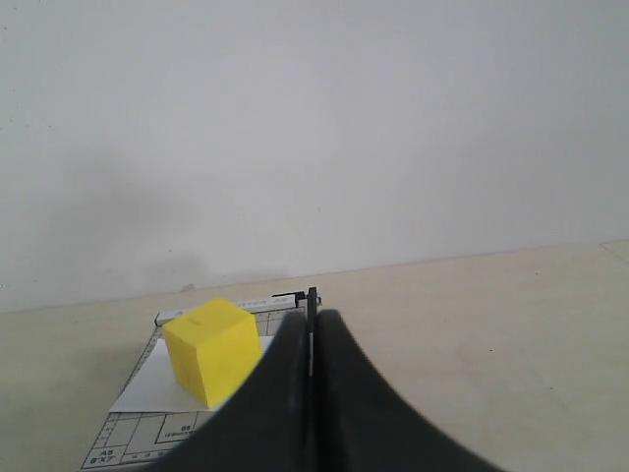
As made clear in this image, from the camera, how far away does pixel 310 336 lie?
10.1 centimetres

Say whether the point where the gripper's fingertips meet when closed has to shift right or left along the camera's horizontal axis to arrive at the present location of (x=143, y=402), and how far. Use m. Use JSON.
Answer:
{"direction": "left", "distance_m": 0.150}

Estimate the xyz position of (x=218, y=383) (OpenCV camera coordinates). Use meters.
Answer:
(-0.082, 0.147, 0.422)

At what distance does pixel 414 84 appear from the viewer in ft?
2.05

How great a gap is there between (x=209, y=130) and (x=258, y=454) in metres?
0.61

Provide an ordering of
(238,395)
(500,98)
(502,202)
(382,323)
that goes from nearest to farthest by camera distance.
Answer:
(238,395) → (382,323) → (500,98) → (502,202)

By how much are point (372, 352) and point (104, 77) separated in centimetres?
47.1

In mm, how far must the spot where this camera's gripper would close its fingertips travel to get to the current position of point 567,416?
378

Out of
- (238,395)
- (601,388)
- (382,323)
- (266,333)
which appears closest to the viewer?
(238,395)

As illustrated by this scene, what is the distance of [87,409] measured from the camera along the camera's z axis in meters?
0.50

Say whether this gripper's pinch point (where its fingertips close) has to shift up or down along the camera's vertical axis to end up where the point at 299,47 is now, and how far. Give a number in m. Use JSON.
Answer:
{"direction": "up", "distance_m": 0.240}

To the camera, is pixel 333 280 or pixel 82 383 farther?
pixel 333 280

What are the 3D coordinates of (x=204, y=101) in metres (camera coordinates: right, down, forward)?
(-0.140, -0.147, 0.632)

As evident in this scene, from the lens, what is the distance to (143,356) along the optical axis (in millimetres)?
512

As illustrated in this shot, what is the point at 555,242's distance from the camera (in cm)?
71.3

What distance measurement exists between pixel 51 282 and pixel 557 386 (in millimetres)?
680

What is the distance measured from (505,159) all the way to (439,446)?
66.0 cm

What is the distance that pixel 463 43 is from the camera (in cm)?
60.8

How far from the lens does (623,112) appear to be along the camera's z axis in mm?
646

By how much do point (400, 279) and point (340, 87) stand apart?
0.27 metres

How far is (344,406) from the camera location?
0.249 ft

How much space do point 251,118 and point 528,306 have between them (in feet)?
1.35

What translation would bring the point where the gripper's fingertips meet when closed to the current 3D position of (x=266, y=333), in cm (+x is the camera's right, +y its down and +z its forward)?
(-4.8, 9.5, 39.6)

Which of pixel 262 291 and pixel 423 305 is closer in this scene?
pixel 423 305

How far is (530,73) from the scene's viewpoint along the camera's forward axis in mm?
623

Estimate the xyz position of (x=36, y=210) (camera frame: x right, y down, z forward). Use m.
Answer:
(-0.389, -0.005, 0.690)

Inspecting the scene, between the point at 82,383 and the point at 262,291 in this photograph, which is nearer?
the point at 82,383
